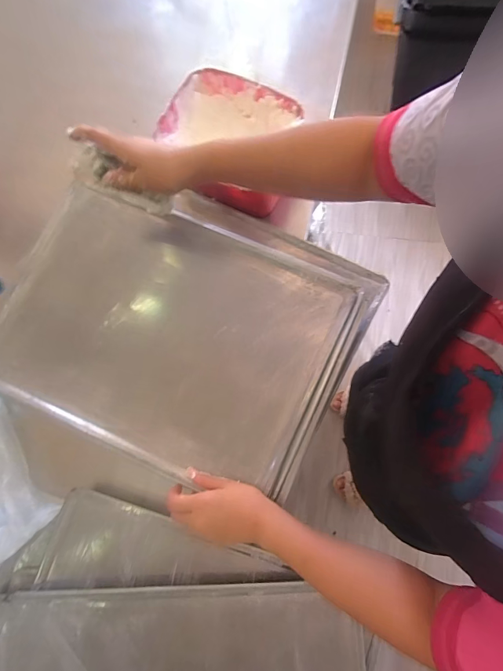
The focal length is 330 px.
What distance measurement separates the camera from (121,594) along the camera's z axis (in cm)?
39.8

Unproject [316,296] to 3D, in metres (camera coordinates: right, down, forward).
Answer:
(0.096, -0.048, 0.465)

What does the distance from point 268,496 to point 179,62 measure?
0.757m

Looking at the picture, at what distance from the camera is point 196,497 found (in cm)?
38.5

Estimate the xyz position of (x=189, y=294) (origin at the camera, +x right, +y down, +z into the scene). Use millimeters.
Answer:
(-84, -51, 509)

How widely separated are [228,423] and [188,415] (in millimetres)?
56

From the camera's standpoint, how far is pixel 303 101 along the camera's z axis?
0.630 metres

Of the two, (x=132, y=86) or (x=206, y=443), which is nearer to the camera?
(x=206, y=443)

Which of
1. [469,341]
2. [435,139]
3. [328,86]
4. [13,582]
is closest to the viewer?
[469,341]

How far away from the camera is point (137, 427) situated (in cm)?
45.3

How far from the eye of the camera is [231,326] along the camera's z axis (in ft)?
1.577

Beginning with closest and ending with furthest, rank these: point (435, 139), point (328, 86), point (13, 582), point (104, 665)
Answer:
point (435, 139) → point (104, 665) → point (13, 582) → point (328, 86)

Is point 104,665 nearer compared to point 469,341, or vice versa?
point 469,341

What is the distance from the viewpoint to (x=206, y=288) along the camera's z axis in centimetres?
50.7

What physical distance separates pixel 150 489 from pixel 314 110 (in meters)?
0.679

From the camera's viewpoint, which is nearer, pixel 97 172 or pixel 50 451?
pixel 97 172

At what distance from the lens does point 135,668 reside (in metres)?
0.381

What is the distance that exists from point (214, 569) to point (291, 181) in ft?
1.628

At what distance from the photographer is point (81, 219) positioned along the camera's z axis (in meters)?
0.556

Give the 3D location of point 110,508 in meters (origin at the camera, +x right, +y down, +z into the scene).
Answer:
(-0.186, 0.241, 0.446)

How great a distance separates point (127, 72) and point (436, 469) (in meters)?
0.795

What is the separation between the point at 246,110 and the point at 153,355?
1.350 ft

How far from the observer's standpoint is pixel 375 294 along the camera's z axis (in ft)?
1.623
